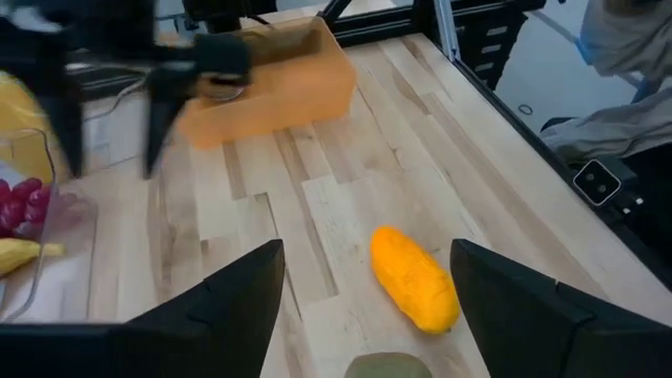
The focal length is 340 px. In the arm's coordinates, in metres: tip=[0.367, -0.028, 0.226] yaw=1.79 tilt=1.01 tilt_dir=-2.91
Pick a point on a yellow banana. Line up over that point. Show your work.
Yellow banana: pixel (19, 251)
Going straight down, the gripper lands: below the picture
Gap right in the picture ≈ -0.351 m
Gap up in the picture ≈ 0.114 m
Picture right, in the arm's axes = (cos(yaw), sin(yaw)) = (cos(1.79), sin(1.79)) = (-0.217, 0.976)
Picture up, in the arm's axes = (-sin(yaw), cos(yaw)) = (-0.976, -0.217)
Move = gap right × picture right + gap up × picture up = -0.351 × (-0.217, 0.976) + 0.114 × (-0.976, -0.217) = (-0.035, -0.367) m
Goal = tip + move = (0.367, -0.028) + (-0.035, -0.367) = (0.332, -0.395) m
Distance to move = √((-0.035)² + (-0.367)²) = 0.369 m
Lined up before moving (within 0.02 m)? 0.369 ≥ 0.02, so no
